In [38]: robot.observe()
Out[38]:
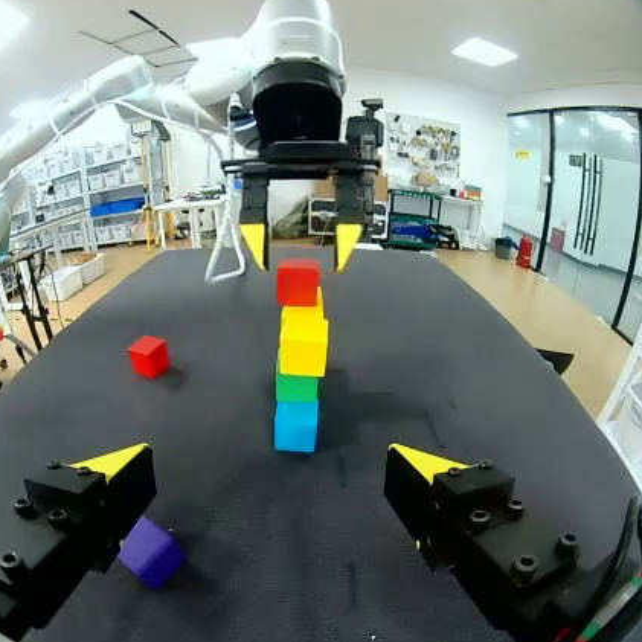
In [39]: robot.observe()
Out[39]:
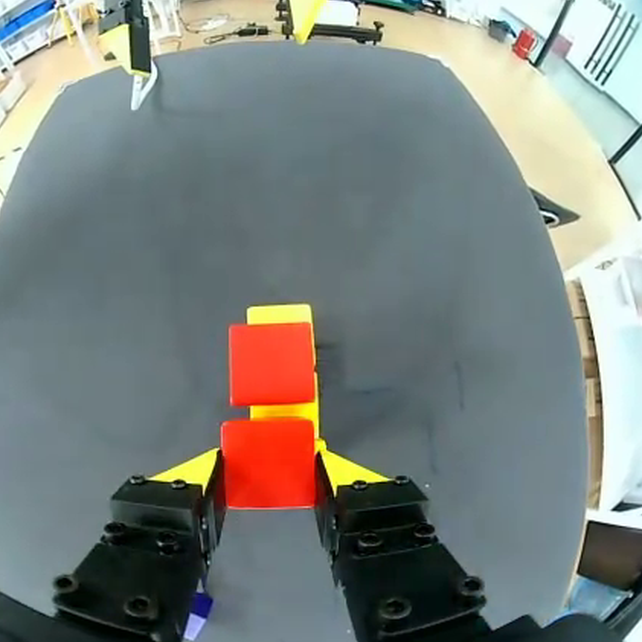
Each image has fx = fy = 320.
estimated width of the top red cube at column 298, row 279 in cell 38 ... 3.1 cm
